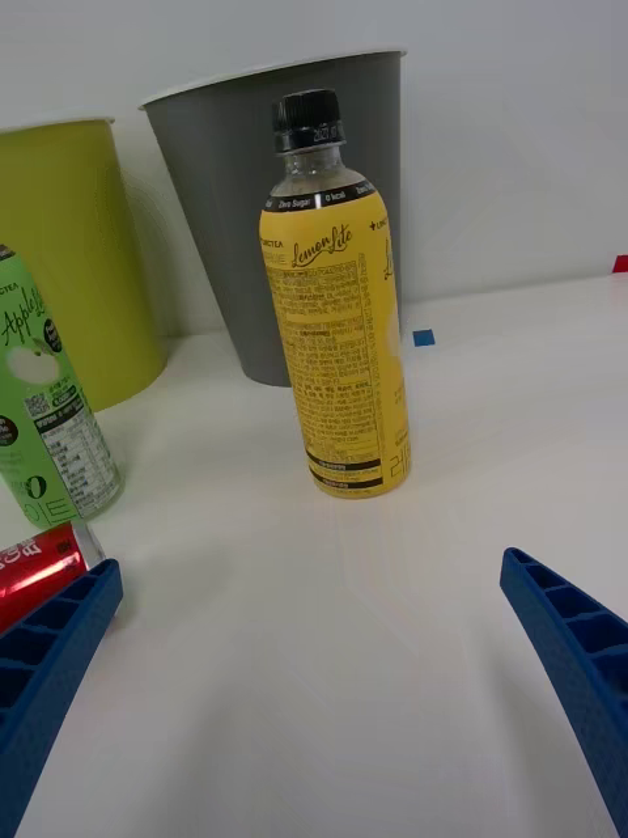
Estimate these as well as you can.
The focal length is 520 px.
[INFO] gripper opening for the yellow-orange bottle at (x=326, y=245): 6.1cm
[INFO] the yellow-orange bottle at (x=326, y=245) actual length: 20.4cm
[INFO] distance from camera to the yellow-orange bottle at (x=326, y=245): 22.8cm
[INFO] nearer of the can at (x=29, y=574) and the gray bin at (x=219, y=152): The can
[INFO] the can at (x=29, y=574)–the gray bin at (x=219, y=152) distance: 28.3cm
